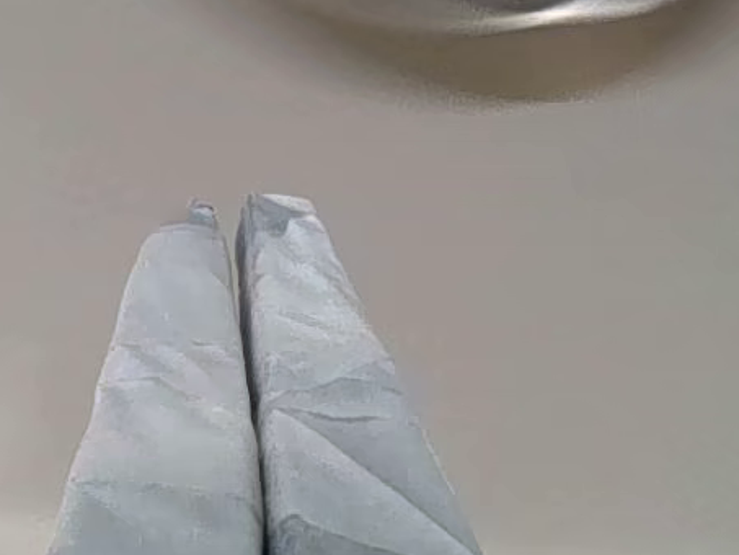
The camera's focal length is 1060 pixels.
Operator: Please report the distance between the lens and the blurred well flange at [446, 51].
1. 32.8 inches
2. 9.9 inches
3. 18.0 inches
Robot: 3.
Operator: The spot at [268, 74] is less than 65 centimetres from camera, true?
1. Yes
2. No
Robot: 1.
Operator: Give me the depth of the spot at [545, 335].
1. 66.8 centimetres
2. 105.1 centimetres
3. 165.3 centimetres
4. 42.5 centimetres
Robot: 4.
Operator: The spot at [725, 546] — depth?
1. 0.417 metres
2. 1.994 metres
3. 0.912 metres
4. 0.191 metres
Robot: 1.
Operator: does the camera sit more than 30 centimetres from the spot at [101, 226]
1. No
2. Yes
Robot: 2.
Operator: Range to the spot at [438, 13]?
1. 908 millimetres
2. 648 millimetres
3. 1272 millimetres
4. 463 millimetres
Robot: 4.
